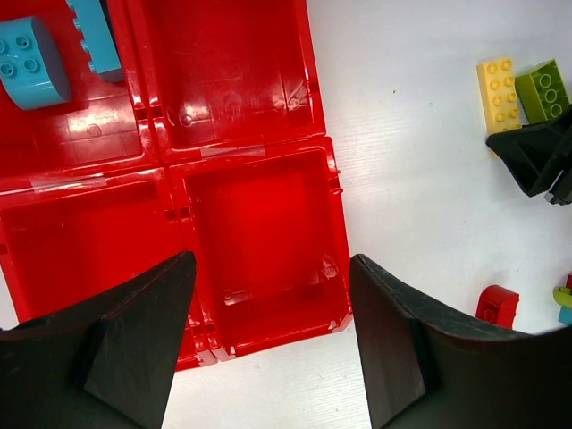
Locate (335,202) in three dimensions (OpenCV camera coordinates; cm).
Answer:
(4.0, -1.3, 26.3)

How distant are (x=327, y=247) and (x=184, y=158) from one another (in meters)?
0.137

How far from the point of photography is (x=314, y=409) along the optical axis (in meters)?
0.369

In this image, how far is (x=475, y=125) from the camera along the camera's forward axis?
0.356 m

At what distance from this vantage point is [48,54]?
260 mm

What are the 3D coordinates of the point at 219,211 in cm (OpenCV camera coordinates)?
(-5.8, -0.8, 32.1)

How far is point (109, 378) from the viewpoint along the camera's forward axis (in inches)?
3.07

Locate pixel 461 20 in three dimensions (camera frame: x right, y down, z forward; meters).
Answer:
(0.176, -0.196, 0.339)

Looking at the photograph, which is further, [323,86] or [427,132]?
[427,132]

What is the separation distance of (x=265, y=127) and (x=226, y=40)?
8.1cm

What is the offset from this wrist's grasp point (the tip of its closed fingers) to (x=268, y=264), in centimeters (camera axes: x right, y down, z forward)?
(-0.8, 2.5, 18.7)

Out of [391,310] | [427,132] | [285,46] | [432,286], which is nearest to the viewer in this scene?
[391,310]

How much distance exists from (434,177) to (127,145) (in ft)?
0.973

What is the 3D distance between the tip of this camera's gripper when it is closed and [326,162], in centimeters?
12.8

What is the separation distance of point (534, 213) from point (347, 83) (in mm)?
255

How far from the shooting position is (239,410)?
1.167ft

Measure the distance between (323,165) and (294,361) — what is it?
0.693 ft

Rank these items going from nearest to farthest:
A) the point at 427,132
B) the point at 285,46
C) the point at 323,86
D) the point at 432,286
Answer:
the point at 285,46 < the point at 323,86 < the point at 427,132 < the point at 432,286

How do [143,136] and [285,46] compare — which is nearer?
[143,136]

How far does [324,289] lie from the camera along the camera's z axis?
0.335 m

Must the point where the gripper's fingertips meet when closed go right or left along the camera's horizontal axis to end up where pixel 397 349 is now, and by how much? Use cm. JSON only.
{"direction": "right", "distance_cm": 3.3}

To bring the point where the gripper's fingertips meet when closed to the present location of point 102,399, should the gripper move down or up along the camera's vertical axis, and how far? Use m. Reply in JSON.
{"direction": "down", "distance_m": 0.022}

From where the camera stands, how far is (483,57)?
1.142ft

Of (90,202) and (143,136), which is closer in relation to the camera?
(143,136)

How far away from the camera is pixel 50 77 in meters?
0.254

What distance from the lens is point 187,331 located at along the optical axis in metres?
0.259

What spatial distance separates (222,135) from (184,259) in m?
0.200
